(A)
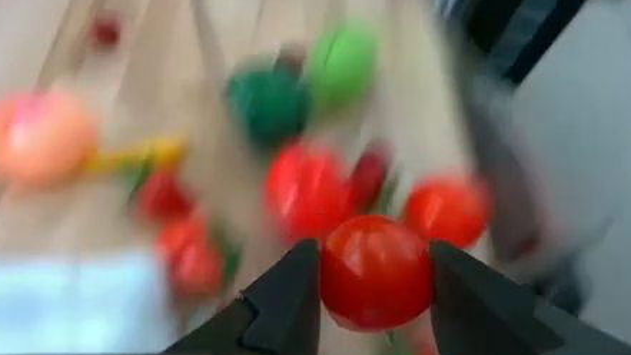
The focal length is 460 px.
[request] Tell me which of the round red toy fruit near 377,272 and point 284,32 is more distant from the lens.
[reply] point 284,32
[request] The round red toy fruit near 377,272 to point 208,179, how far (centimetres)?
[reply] 23.7 cm
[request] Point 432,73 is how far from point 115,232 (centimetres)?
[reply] 30.1 cm
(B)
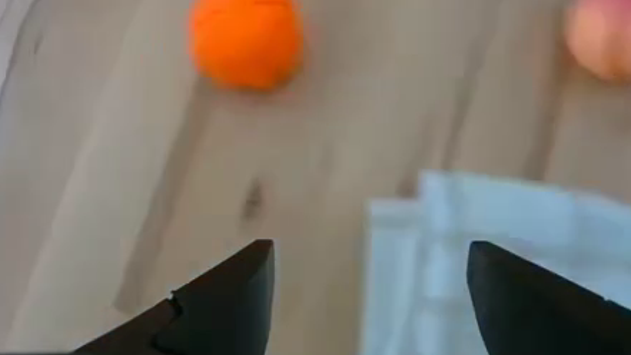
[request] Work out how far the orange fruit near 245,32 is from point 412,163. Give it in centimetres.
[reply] 9.6 cm
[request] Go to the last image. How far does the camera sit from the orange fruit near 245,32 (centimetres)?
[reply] 19.8 cm
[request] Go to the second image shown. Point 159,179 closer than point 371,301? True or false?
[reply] false
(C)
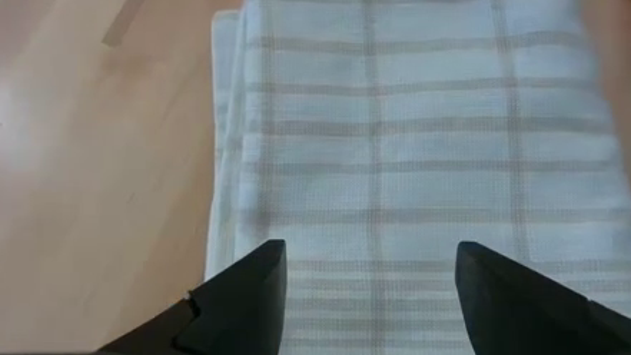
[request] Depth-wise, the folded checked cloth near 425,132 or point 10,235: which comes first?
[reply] the folded checked cloth near 425,132
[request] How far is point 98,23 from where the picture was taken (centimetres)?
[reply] 28.1 cm
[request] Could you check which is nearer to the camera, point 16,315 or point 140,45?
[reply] point 16,315
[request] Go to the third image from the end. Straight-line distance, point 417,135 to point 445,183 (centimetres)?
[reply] 9.1 cm
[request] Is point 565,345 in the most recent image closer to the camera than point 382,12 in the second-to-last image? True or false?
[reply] true
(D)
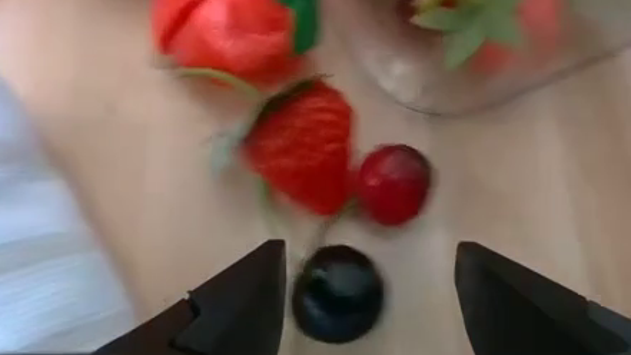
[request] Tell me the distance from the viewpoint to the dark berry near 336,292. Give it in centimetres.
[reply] 11.3 cm
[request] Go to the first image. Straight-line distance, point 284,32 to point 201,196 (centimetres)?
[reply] 18.6 cm
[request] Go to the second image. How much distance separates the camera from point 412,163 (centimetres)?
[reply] 21.9 cm
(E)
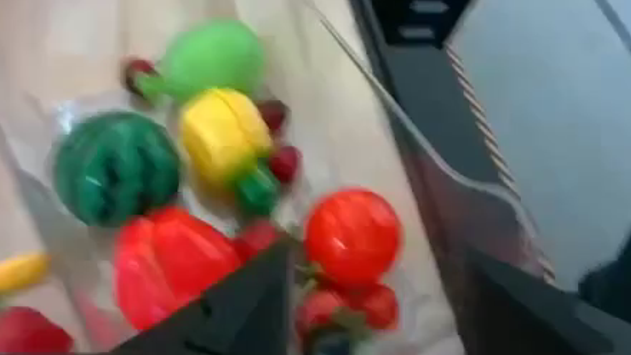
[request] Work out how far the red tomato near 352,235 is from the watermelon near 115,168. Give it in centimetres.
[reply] 12.0 cm
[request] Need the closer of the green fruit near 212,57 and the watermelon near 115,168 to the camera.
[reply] the watermelon
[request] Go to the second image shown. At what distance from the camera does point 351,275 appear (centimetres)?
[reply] 21.3 cm
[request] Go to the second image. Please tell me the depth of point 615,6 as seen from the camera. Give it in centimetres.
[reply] 18.6 cm
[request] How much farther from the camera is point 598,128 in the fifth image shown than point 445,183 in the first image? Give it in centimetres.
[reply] 137.7 cm
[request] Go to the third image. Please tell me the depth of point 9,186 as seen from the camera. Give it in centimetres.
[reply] 25.4 cm
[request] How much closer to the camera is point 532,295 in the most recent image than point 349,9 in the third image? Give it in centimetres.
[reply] 14.6 cm
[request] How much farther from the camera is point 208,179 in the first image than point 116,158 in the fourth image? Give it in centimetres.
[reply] 17.4 cm
